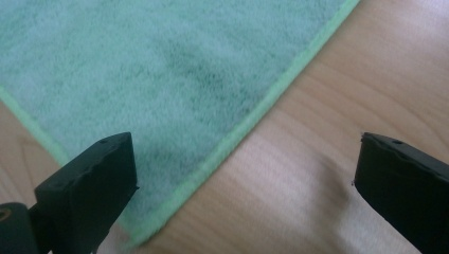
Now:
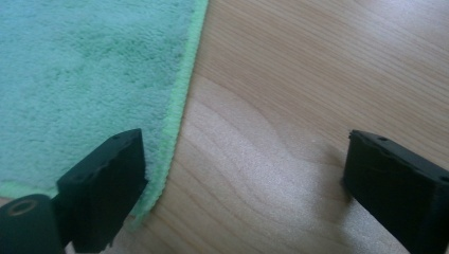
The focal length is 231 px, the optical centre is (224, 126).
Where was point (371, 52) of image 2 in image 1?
out of view
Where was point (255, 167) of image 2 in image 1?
hidden
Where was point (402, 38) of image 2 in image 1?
out of view
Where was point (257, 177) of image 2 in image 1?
hidden
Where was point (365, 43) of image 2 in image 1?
out of view
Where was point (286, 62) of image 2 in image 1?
[433, 71]
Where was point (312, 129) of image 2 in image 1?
out of view
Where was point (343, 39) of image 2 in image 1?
out of view
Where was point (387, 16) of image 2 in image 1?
out of view
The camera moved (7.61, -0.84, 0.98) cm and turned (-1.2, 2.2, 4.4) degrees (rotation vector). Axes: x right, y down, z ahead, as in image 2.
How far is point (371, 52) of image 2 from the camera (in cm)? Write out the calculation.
Same point in image 1: out of view, so can't triangulate
Estimated depth ~ 12.4 cm
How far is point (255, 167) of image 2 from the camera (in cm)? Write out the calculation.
Same point in image 1: hidden, so can't triangulate
Estimated depth ~ 10.2 cm
